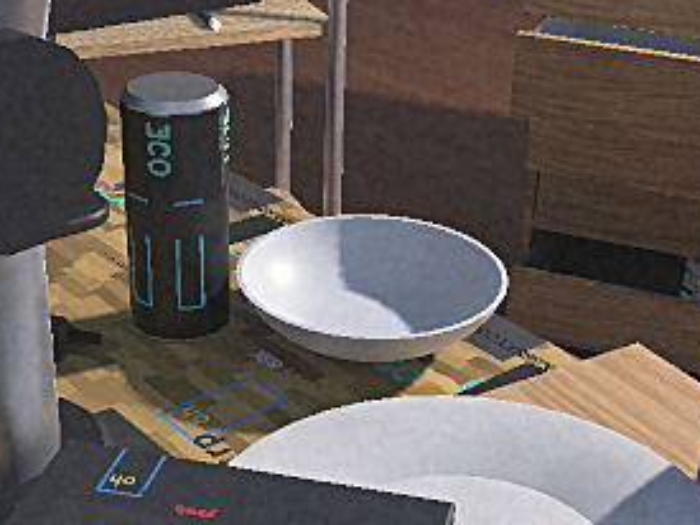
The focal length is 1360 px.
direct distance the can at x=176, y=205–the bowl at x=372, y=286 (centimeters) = 14
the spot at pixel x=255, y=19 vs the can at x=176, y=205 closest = can at x=176, y=205
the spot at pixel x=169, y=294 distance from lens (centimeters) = 70
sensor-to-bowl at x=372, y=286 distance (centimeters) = 78
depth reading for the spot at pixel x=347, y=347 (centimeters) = 67
